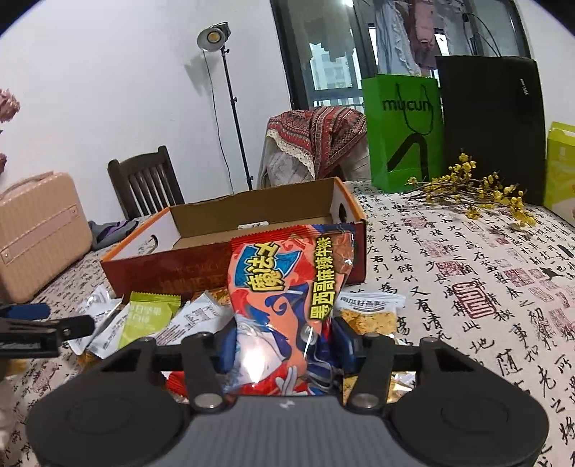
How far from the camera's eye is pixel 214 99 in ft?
5.05

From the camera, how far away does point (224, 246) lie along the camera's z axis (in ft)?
0.86

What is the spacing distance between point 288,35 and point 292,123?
107.5cm

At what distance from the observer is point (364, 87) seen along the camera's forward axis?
0.50 metres

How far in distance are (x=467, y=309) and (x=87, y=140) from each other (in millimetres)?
1122

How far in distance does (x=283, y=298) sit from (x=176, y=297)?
0.15 meters

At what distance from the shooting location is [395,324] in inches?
6.65

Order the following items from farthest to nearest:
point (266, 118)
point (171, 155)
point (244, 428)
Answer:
point (266, 118) > point (171, 155) > point (244, 428)

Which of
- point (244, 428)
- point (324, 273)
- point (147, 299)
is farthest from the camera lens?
point (147, 299)

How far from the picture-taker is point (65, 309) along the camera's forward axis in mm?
330

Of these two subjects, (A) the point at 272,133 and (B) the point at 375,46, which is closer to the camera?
(A) the point at 272,133

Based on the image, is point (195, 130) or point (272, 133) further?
point (195, 130)

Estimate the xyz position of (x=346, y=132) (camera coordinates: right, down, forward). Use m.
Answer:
(0.251, -0.549, 1.045)

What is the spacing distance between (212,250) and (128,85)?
46.62 inches

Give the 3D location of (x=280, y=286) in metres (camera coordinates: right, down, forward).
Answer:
(-0.004, 0.015, 0.142)

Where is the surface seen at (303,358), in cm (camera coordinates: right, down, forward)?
(0.7, 4.7, 11.9)

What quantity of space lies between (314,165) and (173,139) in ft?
2.68

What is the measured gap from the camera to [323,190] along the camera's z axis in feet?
1.48

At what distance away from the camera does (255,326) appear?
0.419 ft

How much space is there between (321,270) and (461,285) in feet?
0.62

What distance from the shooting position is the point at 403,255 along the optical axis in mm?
315

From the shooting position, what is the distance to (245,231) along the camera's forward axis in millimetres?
475

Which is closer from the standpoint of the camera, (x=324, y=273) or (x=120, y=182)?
(x=324, y=273)
